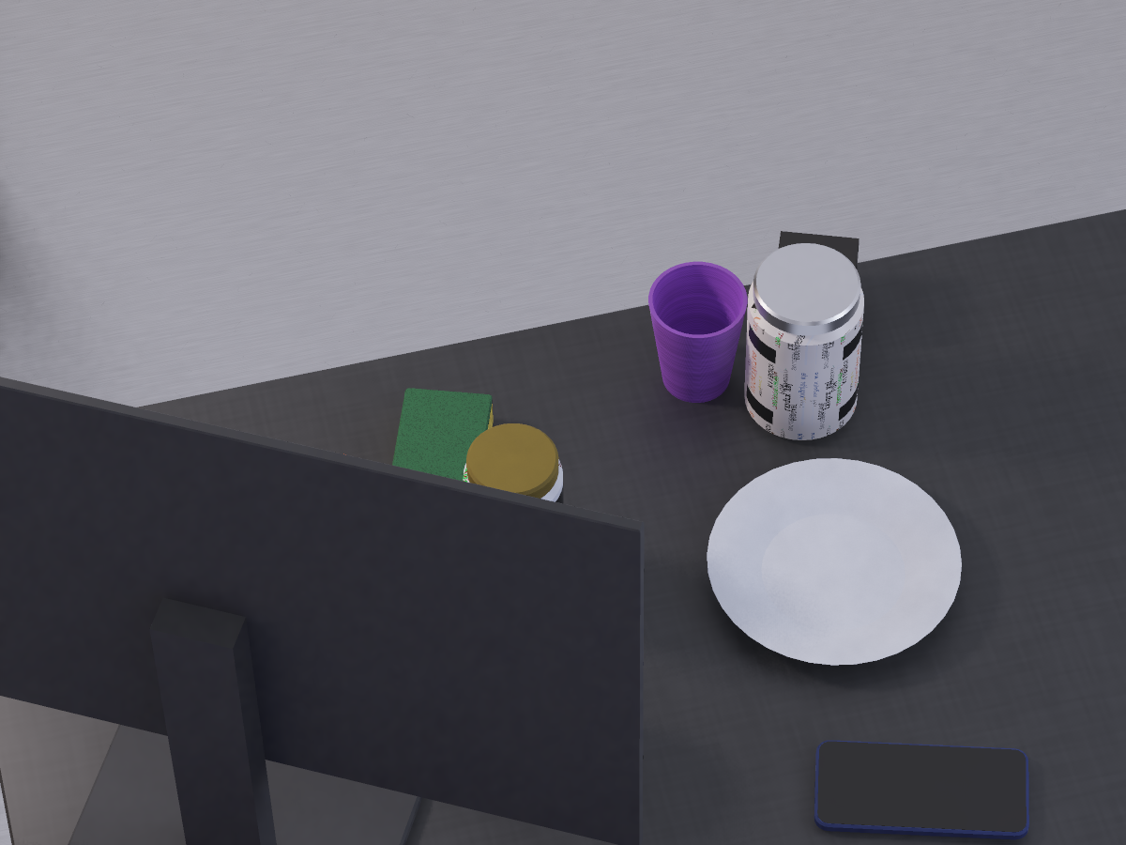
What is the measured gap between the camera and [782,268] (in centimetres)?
280.8

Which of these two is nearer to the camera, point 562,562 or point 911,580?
point 562,562

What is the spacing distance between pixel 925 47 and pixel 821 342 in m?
1.547

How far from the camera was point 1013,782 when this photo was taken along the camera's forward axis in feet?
8.835

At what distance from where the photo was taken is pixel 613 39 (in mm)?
4295

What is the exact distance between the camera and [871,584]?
280.1 centimetres

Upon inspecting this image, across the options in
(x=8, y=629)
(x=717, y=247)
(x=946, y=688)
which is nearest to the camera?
(x=8, y=629)

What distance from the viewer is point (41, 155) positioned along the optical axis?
13.791ft

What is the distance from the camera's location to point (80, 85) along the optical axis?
167.89 inches

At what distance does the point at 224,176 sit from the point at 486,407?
136.9 cm

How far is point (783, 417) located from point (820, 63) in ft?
4.810

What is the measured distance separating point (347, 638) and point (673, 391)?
21.09 inches

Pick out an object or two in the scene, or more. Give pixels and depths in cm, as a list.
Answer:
- plate (834,561): 281.4 cm
- phone (921,790): 269.0 cm

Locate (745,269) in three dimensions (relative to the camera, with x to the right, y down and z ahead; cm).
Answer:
(19.0, -15.9, 409.3)

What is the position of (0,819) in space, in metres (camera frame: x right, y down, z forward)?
(-0.530, 0.373, 3.694)

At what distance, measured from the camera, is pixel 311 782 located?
106.24 inches

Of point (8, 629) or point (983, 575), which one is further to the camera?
point (983, 575)

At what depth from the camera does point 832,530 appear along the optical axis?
2831 millimetres
